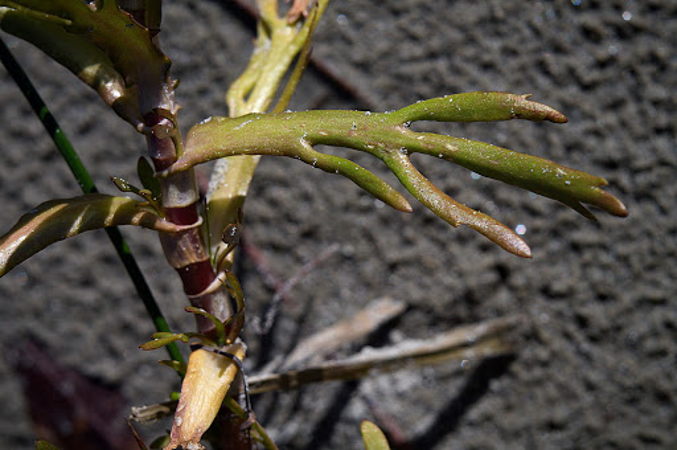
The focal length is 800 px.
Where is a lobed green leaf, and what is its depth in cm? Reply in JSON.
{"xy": [401, 148], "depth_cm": 8.2}
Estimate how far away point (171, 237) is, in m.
0.088
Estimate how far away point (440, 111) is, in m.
0.082
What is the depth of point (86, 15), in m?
0.079
